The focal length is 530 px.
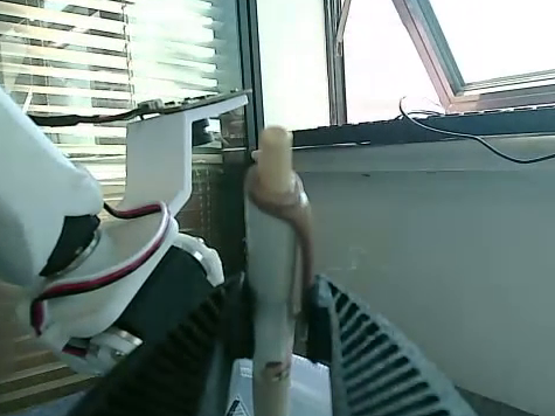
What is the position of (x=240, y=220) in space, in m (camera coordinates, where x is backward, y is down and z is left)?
(-0.821, 0.019, 0.058)

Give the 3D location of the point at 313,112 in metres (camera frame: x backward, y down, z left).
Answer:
(-0.861, -0.157, -0.060)

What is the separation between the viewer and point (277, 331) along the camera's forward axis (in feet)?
0.400

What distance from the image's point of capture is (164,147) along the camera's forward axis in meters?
0.201

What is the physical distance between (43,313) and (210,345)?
0.111 m

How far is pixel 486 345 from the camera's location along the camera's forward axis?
1.777 ft

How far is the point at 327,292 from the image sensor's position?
12.0 cm

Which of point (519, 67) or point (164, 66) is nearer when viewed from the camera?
point (164, 66)

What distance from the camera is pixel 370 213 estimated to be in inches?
25.22

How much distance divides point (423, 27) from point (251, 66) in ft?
1.177

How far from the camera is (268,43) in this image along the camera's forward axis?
2.677ft

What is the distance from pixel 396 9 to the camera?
931mm

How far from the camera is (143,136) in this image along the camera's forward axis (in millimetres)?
206

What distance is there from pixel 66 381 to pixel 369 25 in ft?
2.401

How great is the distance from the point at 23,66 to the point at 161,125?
0.548 m

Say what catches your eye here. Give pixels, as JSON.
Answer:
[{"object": "slim beige pen", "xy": [271, 261]}]

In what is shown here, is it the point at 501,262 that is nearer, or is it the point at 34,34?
the point at 501,262
